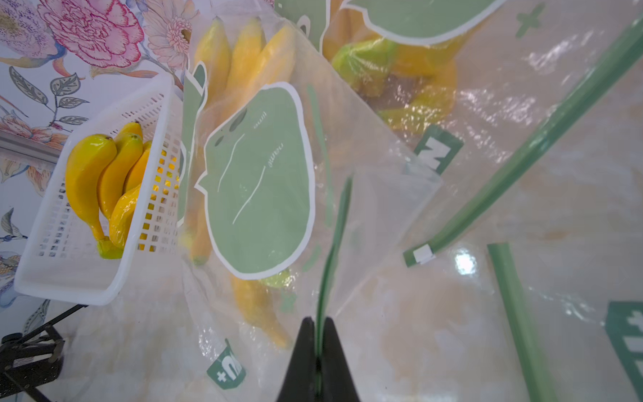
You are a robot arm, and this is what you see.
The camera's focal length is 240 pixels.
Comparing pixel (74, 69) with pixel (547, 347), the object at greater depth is pixel (74, 69).
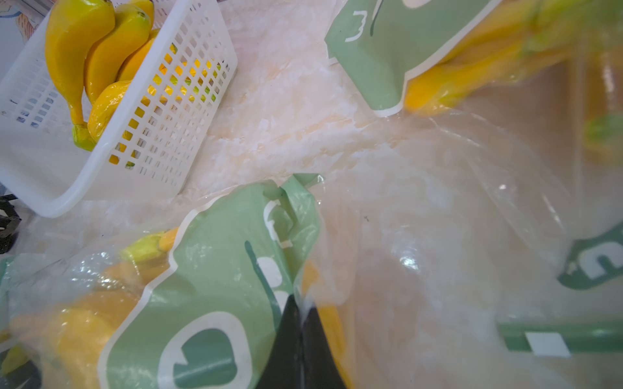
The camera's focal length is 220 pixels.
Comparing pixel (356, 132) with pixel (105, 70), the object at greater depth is pixel (105, 70).
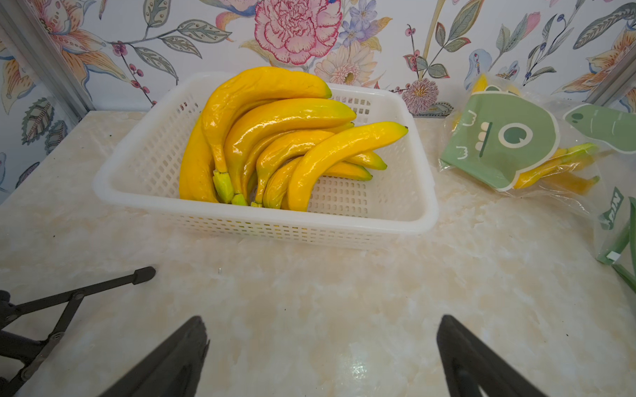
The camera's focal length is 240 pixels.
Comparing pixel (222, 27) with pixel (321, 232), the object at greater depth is pixel (222, 27).
